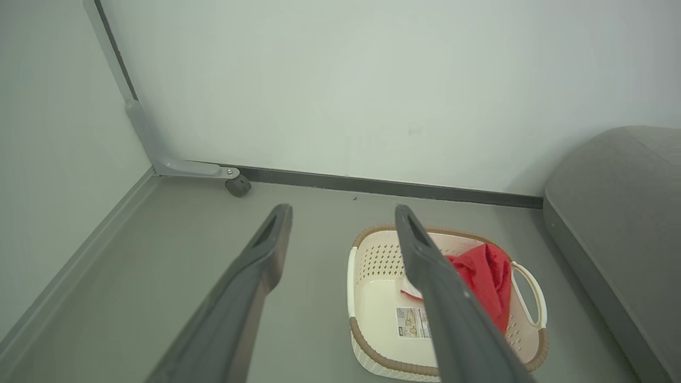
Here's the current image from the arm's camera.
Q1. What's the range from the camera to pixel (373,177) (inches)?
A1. 28.9 inches.

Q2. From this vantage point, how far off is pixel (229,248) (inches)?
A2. 23.2 inches.

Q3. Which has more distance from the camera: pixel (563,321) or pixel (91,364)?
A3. Pixel (563,321).

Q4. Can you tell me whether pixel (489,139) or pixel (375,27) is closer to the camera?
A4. Pixel (375,27).

